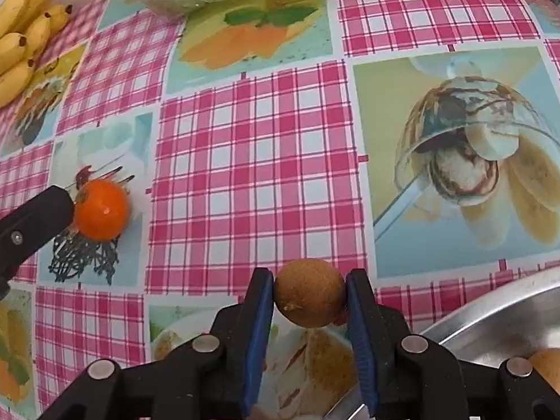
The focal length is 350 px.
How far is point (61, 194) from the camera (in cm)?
12.3
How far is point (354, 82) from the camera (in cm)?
18.2
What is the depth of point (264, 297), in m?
0.10
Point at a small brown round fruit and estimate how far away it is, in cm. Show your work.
Pixel: (309, 289)
Edges: (309, 258), (309, 328)
Apparent span = 328 - 258 = 70 px
Actual span ≈ 2.4 cm
Depth = focal length * actual span / apparent span = 350 * 2.4 / 70 = 12.0 cm
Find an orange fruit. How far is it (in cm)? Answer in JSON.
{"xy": [101, 202], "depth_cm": 17.2}
